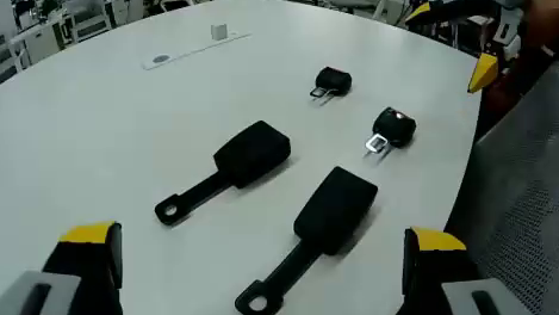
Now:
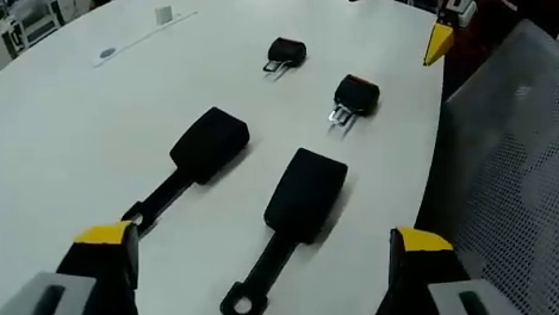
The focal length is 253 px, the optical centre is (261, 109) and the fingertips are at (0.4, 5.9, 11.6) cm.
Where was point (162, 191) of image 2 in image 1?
[200, 189]
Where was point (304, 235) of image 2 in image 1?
[328, 247]
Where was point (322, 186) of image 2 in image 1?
[351, 203]
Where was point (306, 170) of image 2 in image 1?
[339, 186]
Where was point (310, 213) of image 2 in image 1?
[337, 227]
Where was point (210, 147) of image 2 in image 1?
[252, 156]
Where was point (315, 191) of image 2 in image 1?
[344, 207]
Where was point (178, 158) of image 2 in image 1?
[220, 161]
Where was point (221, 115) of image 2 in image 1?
[266, 128]
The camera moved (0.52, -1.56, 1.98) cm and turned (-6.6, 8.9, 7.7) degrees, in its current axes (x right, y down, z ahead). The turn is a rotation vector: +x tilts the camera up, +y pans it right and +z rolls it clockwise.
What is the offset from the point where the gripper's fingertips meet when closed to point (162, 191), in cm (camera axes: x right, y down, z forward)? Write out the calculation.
In image 1: (200, 189)
Lens distortion: too large to triangulate
Estimated depth ≈ 22.3 cm
Right of the camera ≈ -9.6 cm
Down from the camera ≈ 7.9 cm
From the fingertips = (right, down, depth) - fingertips = (-9.6, 7.9, 22.3) - (0.4, 5.9, 11.6) = (-10.0, 2.0, 10.7) cm
Would closing now pinch that exact spot? no
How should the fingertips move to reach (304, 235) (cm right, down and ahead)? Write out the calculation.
In image 1: (328, 247)
Lens distortion: too large to triangulate
Estimated depth ≈ 18.0 cm
Right of the camera ≈ 3.3 cm
Down from the camera ≈ 9.9 cm
From the fingertips = (right, down, depth) - fingertips = (3.3, 9.9, 18.0) - (0.4, 5.9, 11.6) = (2.9, 4.0, 6.4) cm
Would closing now pinch that exact spot? no
